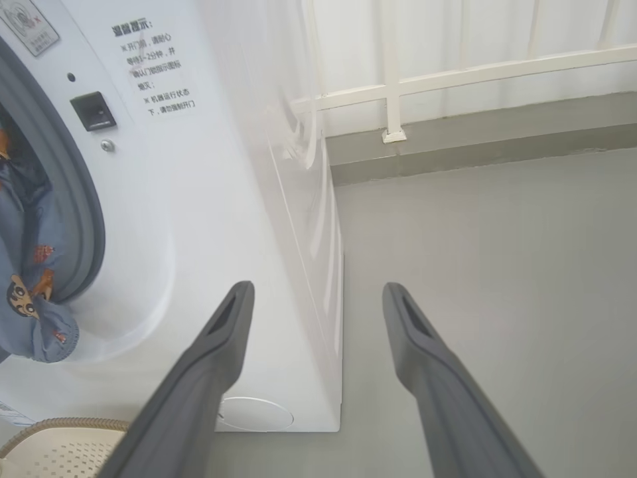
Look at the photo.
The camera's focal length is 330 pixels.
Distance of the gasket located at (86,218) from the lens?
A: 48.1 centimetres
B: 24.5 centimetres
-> B
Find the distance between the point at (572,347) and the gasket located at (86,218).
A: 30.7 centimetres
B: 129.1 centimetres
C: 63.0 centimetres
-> C
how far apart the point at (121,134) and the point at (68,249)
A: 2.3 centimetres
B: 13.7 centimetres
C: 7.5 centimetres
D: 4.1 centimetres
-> B
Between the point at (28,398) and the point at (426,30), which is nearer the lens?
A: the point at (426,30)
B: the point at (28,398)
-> B
